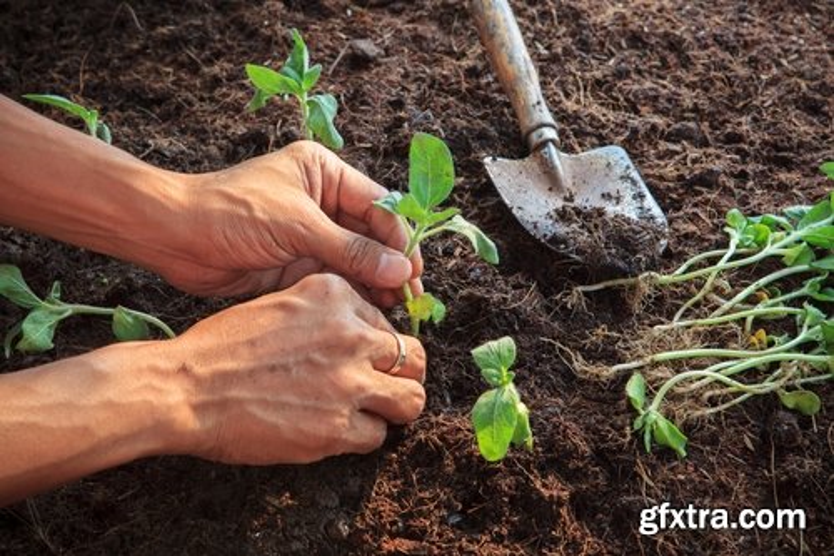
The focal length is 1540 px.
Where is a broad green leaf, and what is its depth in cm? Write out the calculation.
Position in the image: (431, 171)
Opposite edges: (426, 134), (432, 207)
Apparent size = sqrt((432 - 426)^2 + (207 - 134)^2) = 73 px
Actual size: about 3.7 cm
Distance = focal length * actual size / apparent size = 1540 * 3.7 / 73 = 78.1 cm
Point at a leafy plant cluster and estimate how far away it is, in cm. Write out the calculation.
Position in the image: (301, 90)
Opposite edges: (256, 64), (342, 144)
Apparent size = sqrt((342 - 256)^2 + (144 - 64)^2) = 117 px
Actual size: about 6.5 cm
Distance = focal length * actual size / apparent size = 1540 * 6.5 / 117 = 85.6 cm
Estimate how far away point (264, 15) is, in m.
1.05
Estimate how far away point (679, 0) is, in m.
1.07
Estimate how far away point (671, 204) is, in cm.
92.8
